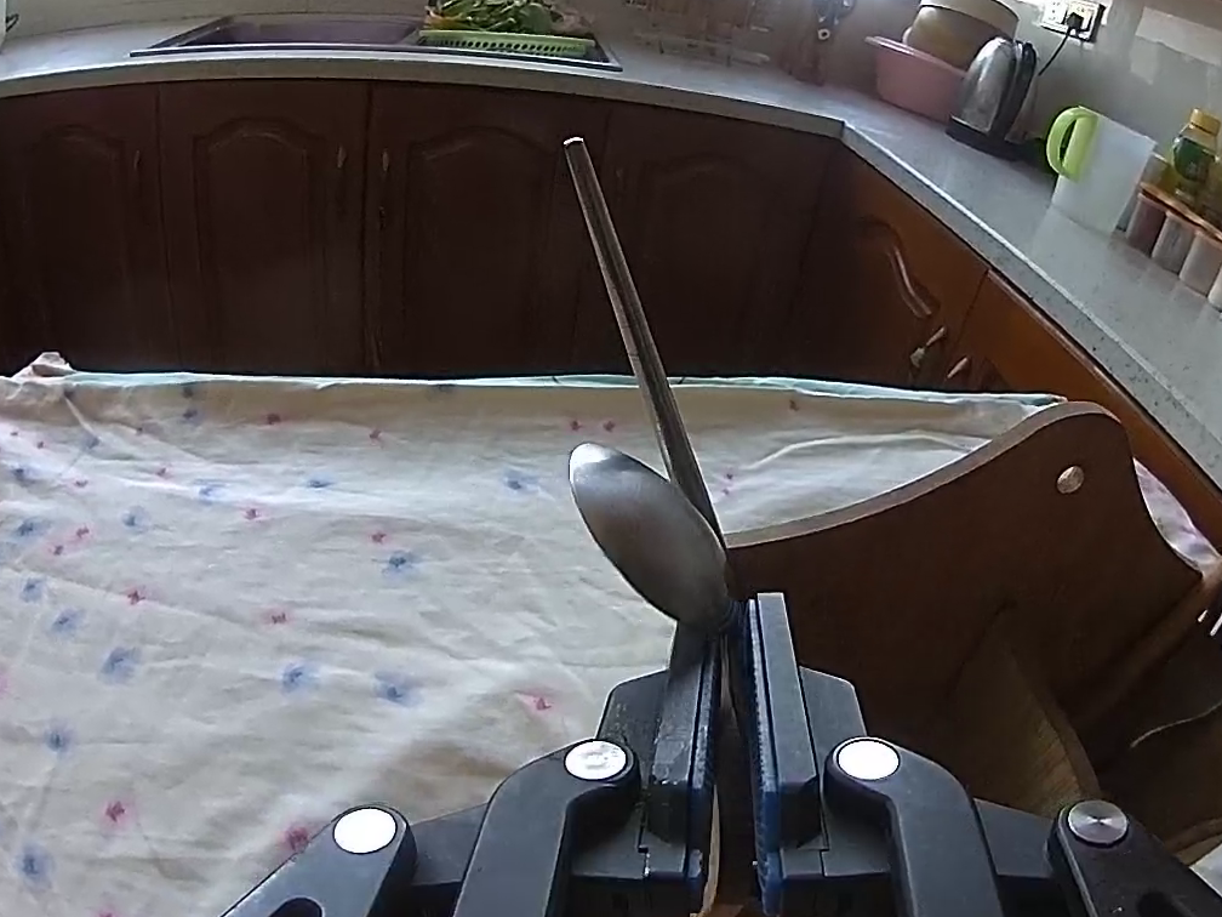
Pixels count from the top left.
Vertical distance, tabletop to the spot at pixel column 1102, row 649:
12.1 cm
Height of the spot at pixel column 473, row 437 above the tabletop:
0.0 cm
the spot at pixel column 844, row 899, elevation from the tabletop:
17.2 cm
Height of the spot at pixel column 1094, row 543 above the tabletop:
15.3 cm
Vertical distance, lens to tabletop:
24.2 cm
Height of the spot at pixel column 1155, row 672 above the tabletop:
11.8 cm
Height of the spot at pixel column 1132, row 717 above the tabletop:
10.8 cm
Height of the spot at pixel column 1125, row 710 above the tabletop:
10.7 cm
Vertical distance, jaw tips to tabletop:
14.0 cm
